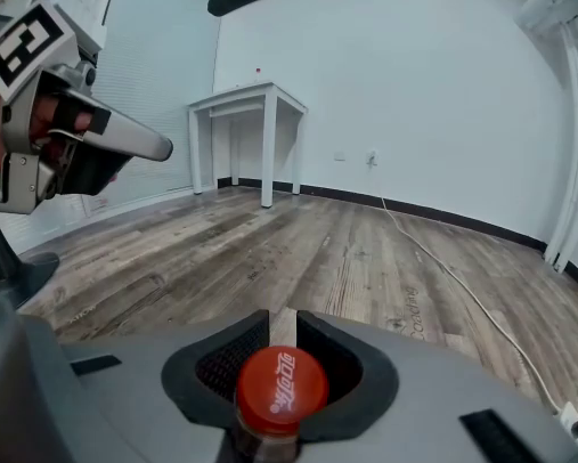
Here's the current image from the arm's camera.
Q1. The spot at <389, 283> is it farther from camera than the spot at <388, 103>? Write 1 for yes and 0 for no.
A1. 0

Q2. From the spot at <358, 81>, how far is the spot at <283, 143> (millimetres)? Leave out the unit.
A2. 803

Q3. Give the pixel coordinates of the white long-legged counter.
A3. <268, 146>

